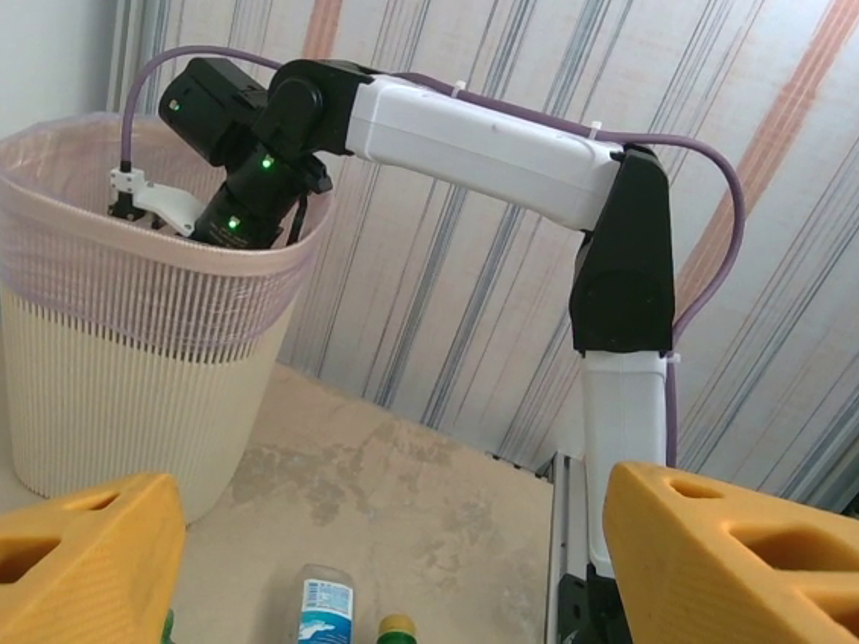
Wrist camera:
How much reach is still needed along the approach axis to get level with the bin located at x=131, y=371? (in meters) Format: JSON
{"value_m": 0.298}
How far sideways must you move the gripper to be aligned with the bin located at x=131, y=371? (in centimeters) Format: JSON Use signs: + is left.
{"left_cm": 19.3}
